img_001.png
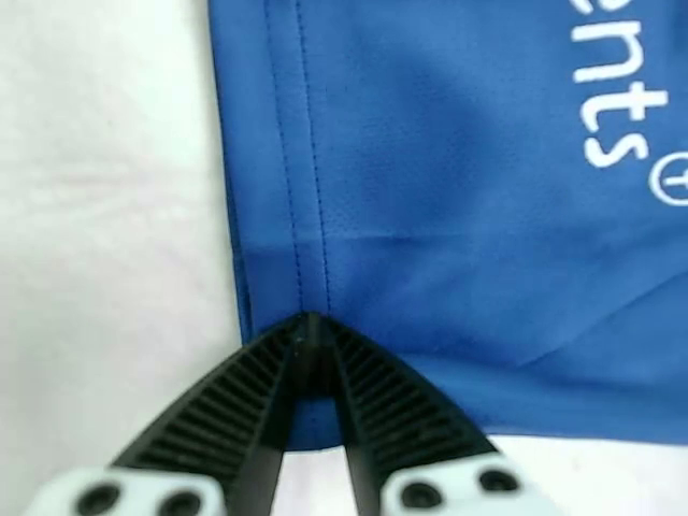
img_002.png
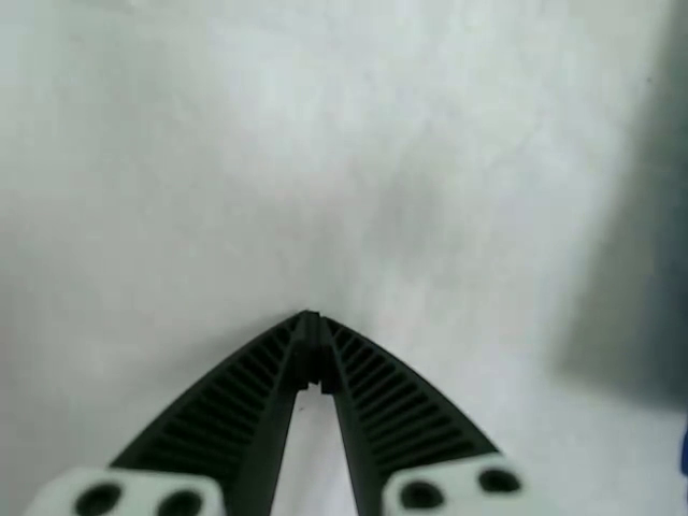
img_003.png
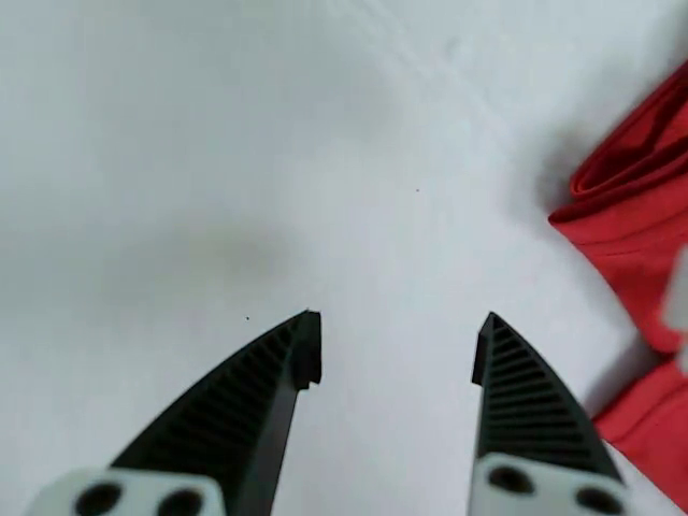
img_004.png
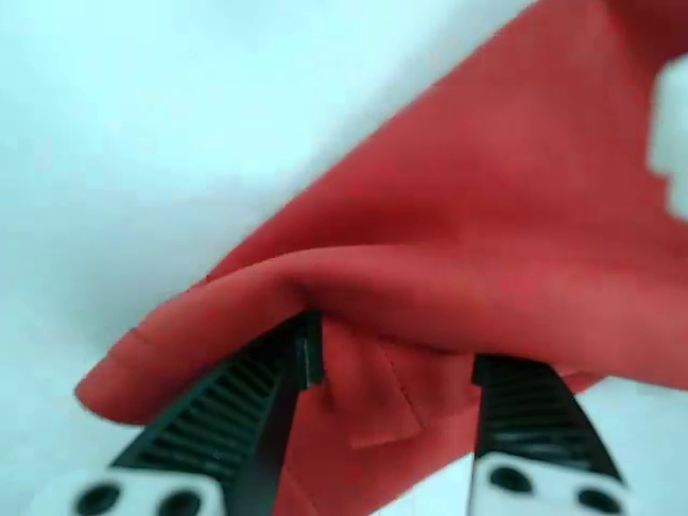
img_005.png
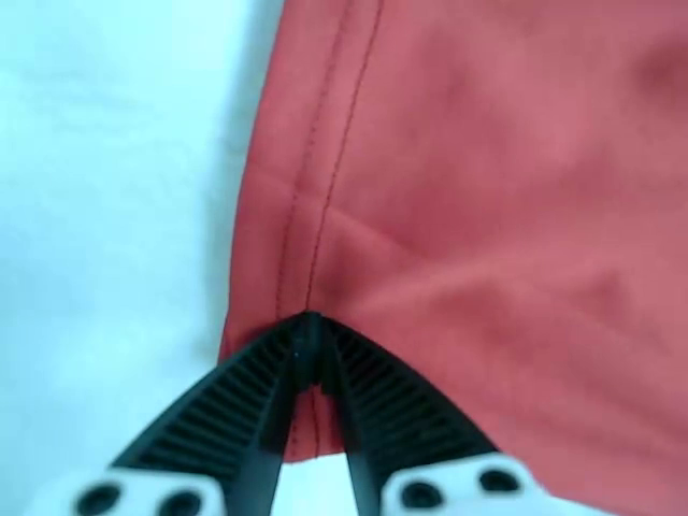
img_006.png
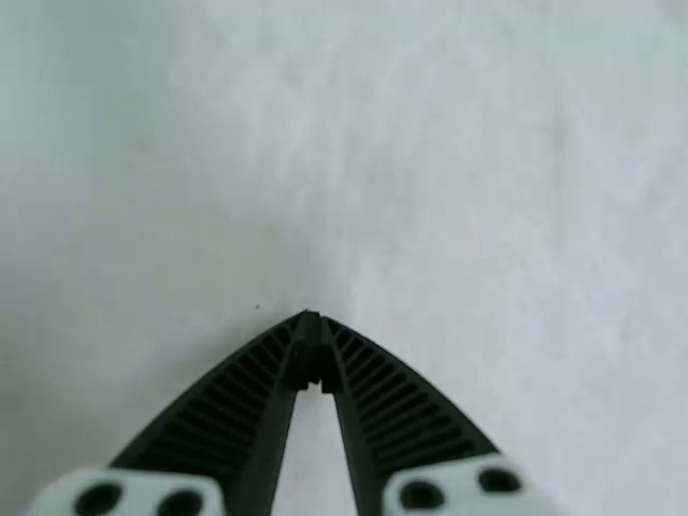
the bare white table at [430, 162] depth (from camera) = 13 centimetres.
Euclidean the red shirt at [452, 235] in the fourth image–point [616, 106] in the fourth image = 5 centimetres.
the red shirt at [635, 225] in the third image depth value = 18 centimetres.
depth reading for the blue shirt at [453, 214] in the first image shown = 12 centimetres.
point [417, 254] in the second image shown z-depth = 12 centimetres.
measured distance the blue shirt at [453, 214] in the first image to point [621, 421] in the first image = 7 centimetres.
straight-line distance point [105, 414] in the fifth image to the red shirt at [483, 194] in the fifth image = 12 centimetres.
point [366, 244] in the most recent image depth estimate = 13 centimetres.
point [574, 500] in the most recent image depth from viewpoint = 13 centimetres.
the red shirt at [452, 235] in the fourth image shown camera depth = 13 centimetres.
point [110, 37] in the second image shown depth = 12 centimetres.
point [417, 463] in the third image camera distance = 20 centimetres.
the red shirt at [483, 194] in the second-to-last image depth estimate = 12 centimetres.
